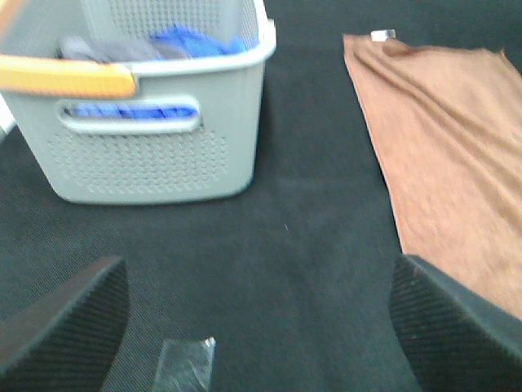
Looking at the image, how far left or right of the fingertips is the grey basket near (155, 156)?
From here, 10.1 cm left.
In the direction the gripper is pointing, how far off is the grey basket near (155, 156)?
About 28.9 cm, forward only.
